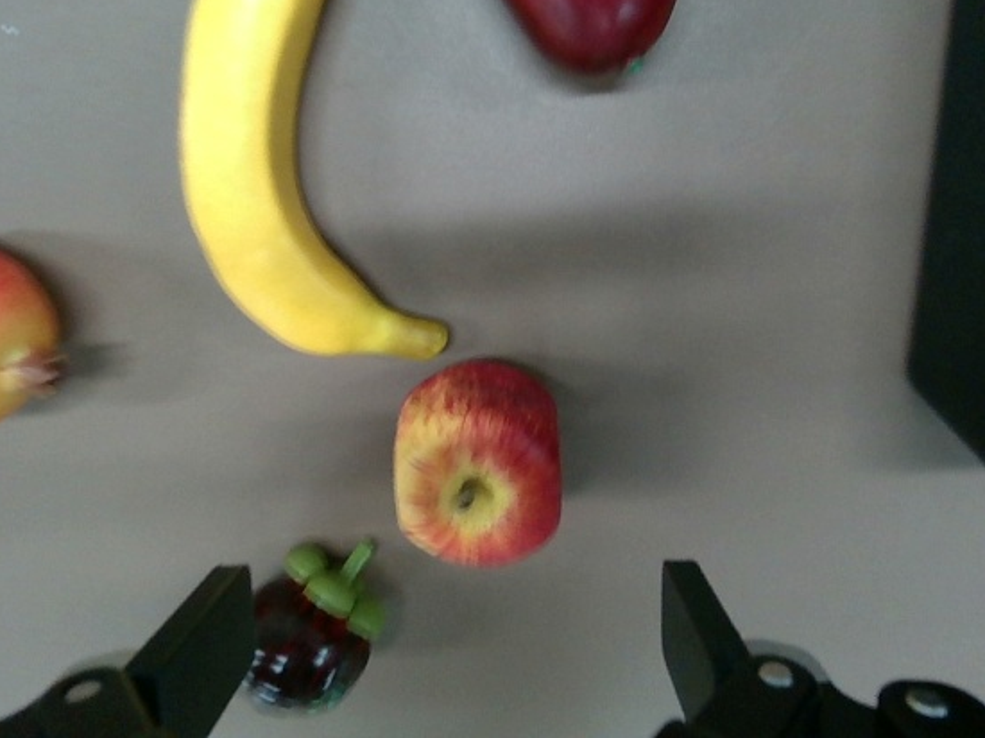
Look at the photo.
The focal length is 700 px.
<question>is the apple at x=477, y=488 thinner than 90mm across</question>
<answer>Yes</answer>
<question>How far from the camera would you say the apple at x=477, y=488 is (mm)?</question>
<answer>249</answer>
